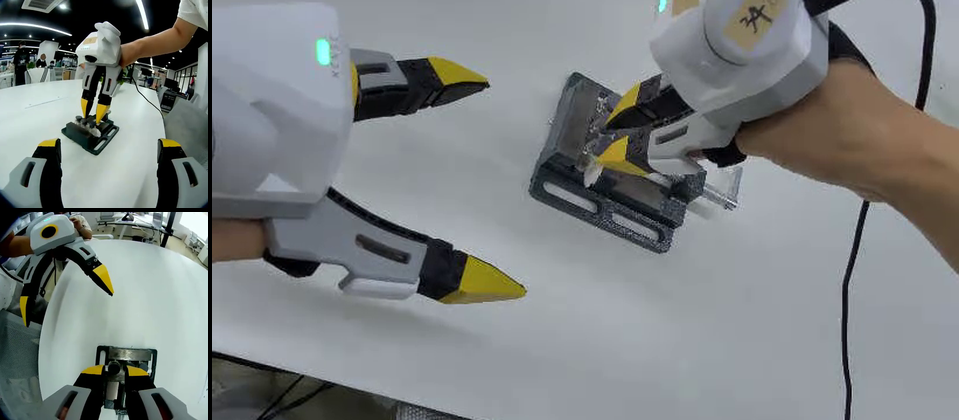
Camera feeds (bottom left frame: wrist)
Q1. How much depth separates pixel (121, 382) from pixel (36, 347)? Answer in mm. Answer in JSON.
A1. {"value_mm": 87}

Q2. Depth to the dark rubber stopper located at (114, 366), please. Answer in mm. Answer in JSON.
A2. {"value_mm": 112}

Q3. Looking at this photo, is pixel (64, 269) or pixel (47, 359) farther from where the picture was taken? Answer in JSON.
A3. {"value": "pixel (64, 269)"}

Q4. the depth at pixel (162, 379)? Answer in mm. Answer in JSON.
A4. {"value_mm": 153}

